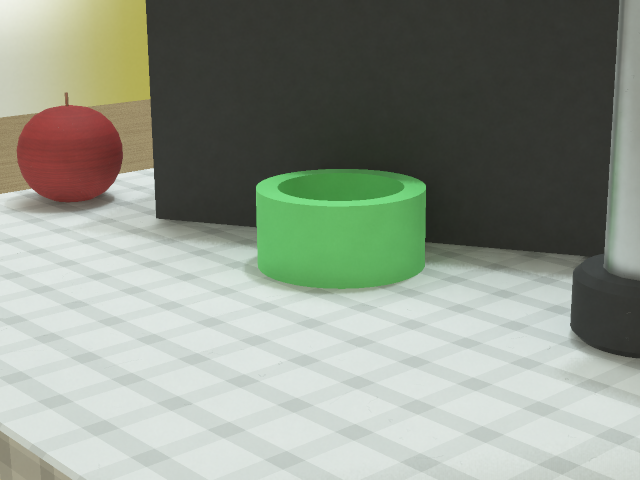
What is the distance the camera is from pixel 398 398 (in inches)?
19.43

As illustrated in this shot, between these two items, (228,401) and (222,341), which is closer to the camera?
(228,401)

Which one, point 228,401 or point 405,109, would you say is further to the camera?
point 405,109

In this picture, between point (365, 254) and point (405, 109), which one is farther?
point (405, 109)

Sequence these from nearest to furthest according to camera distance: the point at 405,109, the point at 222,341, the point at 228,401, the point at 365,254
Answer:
the point at 228,401, the point at 222,341, the point at 365,254, the point at 405,109

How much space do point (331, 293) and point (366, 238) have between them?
37mm

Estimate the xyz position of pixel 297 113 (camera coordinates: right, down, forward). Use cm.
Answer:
(-1.5, -8.2, 73.7)

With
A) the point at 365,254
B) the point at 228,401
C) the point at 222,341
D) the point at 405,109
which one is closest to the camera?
the point at 228,401

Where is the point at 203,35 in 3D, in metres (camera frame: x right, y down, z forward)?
(-0.076, -0.134, 0.747)

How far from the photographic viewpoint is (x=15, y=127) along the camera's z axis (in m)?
5.152

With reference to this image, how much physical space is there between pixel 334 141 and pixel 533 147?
128 millimetres

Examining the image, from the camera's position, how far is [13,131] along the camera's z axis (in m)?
5.050

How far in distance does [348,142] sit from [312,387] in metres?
0.259

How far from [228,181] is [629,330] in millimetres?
324

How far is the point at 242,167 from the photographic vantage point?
0.761 metres

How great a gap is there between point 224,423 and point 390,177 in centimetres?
27.2

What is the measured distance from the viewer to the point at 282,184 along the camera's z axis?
0.694 m

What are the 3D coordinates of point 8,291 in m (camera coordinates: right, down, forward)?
(-0.177, 0.029, 0.645)

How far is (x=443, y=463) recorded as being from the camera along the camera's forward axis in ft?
1.422

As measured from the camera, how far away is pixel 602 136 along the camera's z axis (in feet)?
2.208

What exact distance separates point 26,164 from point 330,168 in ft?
0.774

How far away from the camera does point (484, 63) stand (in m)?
0.686

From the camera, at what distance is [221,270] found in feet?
2.233
